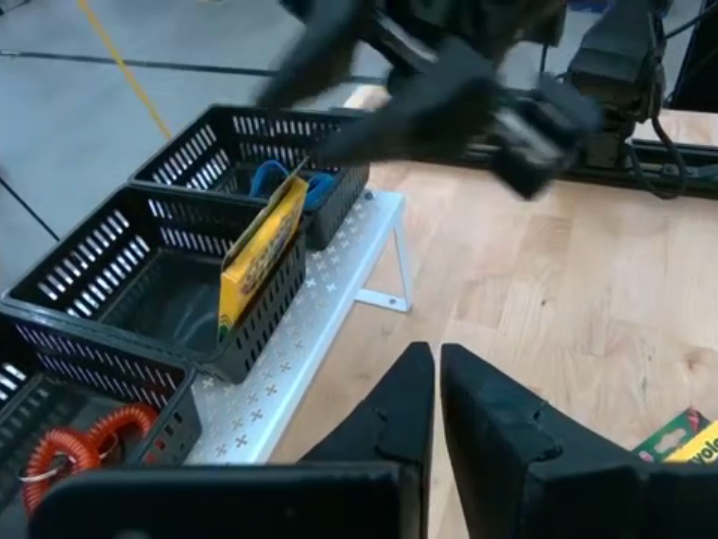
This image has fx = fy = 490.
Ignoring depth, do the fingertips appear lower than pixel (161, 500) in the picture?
no

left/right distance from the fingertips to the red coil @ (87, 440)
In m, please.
0.171 m to the left

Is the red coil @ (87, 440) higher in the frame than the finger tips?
no

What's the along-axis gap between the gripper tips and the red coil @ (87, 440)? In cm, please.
11.1 cm

